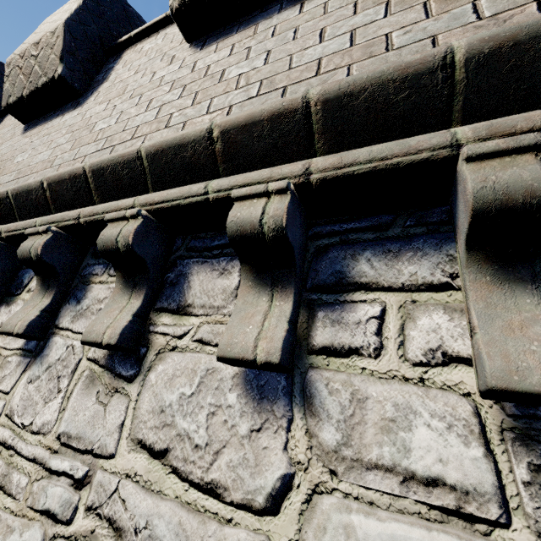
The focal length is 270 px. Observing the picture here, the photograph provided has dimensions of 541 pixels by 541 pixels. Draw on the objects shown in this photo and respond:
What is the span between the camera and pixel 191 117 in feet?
6.23

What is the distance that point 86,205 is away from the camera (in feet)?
7.28

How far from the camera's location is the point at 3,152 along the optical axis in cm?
362

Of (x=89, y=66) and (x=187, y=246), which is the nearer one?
(x=187, y=246)

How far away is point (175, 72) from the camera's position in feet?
7.92

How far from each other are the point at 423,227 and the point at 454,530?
1104 mm

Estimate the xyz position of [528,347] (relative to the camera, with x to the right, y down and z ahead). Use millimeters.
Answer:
(793, 238, 831)

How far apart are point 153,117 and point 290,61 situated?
116 cm

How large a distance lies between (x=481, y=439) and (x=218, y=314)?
1.21 metres

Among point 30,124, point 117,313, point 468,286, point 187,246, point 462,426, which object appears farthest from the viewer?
point 30,124

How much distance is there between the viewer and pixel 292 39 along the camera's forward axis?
1.82 meters

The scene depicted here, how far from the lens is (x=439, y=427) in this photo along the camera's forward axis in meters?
0.94

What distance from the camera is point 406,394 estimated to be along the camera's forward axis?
1.02 metres

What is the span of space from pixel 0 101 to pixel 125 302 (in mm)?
6049

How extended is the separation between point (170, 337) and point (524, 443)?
1.58 metres

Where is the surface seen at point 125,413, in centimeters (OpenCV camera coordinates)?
(-79, 78, 148)

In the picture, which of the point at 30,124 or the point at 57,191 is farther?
the point at 30,124

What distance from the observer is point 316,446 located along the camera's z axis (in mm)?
1059

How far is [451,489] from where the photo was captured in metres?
0.86

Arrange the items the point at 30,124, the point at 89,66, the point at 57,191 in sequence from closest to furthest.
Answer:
1. the point at 57,191
2. the point at 89,66
3. the point at 30,124

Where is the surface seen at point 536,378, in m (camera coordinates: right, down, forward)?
(0.77, 0.31, 0.78)

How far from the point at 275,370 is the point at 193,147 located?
4.61 feet

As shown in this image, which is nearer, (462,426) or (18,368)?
(462,426)
